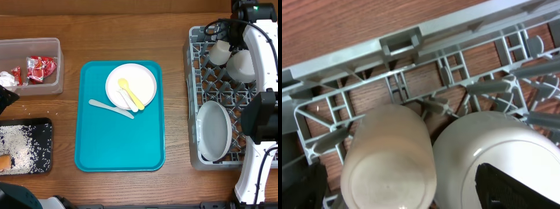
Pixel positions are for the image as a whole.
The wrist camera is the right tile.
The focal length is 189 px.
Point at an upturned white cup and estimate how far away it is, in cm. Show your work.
Pixel: (388, 162)
Edges: (345, 156), (433, 156)
Size in the image = 433 − 345 = 88 px
Actual size ≈ 5.3 cm
Depth = focal length × actual size ÷ size in the image = 189 × 5.3 ÷ 88 = 11.4 cm
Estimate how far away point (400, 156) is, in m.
0.106
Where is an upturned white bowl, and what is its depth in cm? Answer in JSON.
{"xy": [495, 151], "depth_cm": 13.6}
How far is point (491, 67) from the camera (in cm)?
23.0
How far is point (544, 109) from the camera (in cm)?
22.2
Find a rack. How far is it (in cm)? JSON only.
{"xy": [333, 87], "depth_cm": 20.3}
